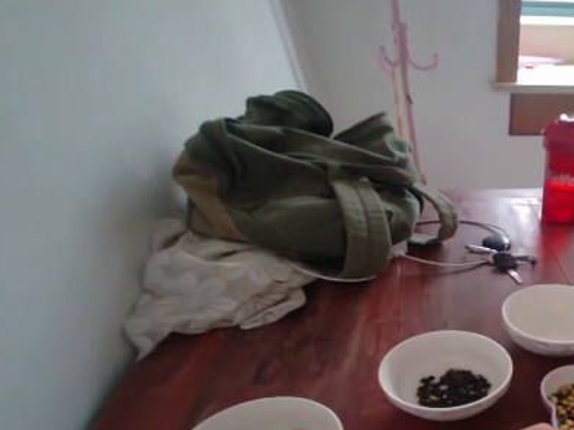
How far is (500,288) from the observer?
1.819ft

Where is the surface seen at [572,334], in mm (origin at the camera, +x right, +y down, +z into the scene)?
(252, 135, 380)

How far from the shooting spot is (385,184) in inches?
26.38

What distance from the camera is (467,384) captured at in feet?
1.30

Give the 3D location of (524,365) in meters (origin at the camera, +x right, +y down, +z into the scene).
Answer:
(0.220, 0.191, 0.417)

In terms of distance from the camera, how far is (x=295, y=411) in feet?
1.26

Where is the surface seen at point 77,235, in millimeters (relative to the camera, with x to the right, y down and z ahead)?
(-201, 41, 643)

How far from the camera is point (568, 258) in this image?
0.60m

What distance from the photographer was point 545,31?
2156mm

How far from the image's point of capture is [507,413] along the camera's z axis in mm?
369

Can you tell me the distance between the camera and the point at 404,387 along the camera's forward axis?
40.3 cm

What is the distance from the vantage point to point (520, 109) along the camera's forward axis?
1.76 metres

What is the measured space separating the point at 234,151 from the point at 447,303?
0.33m
